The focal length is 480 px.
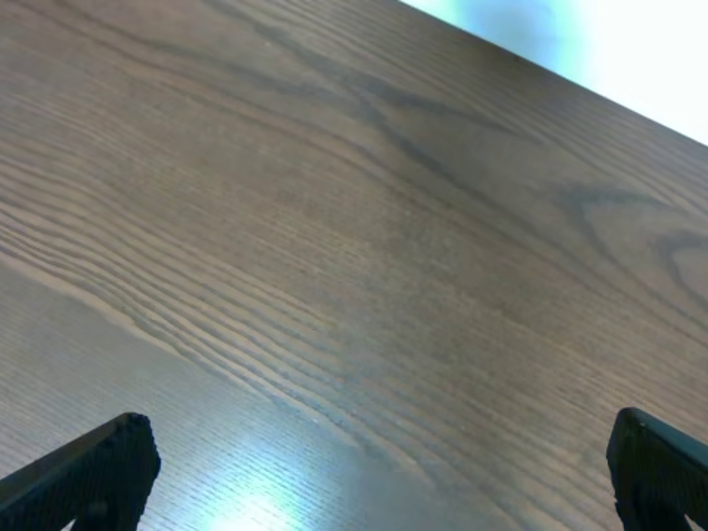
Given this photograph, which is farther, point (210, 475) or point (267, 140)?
point (267, 140)

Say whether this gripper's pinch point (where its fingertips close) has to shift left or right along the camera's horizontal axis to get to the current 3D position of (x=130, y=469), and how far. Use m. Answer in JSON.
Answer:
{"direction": "left", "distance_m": 0.043}

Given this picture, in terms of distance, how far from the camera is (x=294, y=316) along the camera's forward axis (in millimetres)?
384

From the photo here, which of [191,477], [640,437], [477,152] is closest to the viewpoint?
[640,437]

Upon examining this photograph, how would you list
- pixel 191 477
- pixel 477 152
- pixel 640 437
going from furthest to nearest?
pixel 477 152 > pixel 191 477 > pixel 640 437

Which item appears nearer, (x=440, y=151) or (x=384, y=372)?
(x=384, y=372)

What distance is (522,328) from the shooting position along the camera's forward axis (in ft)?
1.251

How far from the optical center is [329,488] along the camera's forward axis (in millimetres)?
363

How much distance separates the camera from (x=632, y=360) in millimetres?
376

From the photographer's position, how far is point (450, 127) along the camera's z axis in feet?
1.345

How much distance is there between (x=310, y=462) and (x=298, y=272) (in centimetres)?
14.8

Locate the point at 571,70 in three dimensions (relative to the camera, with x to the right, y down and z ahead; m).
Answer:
(0.188, -0.169, 0.405)

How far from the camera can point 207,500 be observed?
0.362m

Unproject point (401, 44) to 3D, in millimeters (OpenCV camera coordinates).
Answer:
(43, -196, 423)

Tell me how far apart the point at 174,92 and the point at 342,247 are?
0.200 m

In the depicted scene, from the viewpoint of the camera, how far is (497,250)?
0.392 meters

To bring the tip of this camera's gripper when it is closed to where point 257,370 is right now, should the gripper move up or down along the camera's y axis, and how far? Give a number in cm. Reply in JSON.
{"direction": "down", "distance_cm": 4.9}

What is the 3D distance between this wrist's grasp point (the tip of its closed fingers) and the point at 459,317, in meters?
0.300

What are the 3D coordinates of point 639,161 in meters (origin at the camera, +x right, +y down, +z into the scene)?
(0.247, -0.090, 0.403)

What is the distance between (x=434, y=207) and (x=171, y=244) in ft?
0.714

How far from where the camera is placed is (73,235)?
1.303 ft

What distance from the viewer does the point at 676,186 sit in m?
0.400

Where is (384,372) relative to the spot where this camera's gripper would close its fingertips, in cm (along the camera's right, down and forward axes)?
(2.2, 5.0, 28.2)

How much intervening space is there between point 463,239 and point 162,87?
0.289 m

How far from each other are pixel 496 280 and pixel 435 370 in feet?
0.290

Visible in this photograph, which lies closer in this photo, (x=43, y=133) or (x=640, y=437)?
(x=640, y=437)

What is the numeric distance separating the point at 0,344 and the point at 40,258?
0.072 metres
